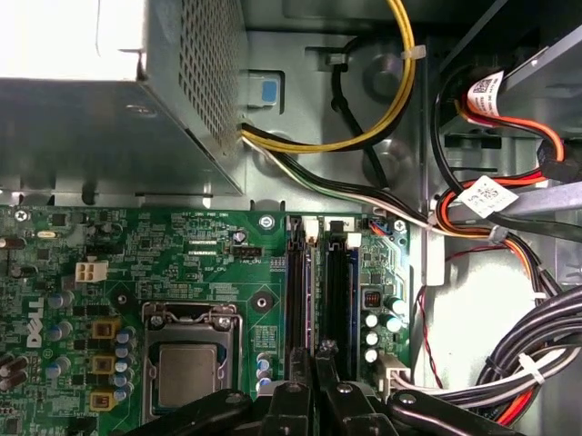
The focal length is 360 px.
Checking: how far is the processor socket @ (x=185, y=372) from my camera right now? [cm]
18.6 cm, roughly.
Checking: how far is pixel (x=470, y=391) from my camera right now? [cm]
14.7 cm, roughly.
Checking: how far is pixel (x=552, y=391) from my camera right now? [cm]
21.4 cm, roughly.
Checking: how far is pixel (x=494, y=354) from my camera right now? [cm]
15.7 cm, roughly.
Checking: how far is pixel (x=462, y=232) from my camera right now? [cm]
17.9 cm, roughly.
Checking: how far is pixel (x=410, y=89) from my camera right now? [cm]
14.5 cm, roughly.
